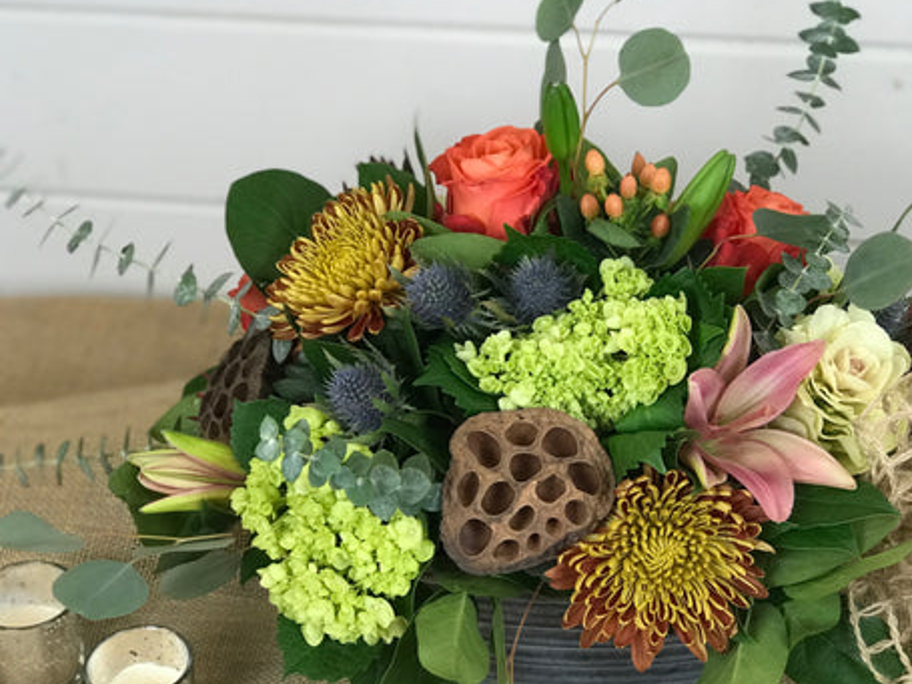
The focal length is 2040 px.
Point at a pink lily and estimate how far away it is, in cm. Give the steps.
Location: (750, 418)
Edges: (736, 307), (786, 516)
Apparent size = √((786 − 736)² + (516 − 307)²) = 215 px
True size ≈ 10.2 cm
Depth = focal length × true size ÷ apparent size = 2040 × 10.2 ÷ 215 = 96.8 cm
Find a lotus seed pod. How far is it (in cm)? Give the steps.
Location: (522, 488)
Edges: (443, 546), (596, 436)
Apparent size = √((596 − 443)² + (546 − 436)²) = 188 px
True size ≈ 8.6 cm
Depth = focal length × true size ÷ apparent size = 2040 × 8.6 ÷ 188 = 93.3 cm
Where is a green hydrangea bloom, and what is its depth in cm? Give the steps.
Location: (329, 548)
Edges: (261, 460), (393, 636)
Apparent size = √((393 − 261)² + (636 − 460)²) = 220 px
True size ≈ 10.3 cm
Depth = focal length × true size ÷ apparent size = 2040 × 10.3 ÷ 220 = 95.5 cm
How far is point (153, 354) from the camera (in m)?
1.47
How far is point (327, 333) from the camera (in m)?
1.01
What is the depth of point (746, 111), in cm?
139.2
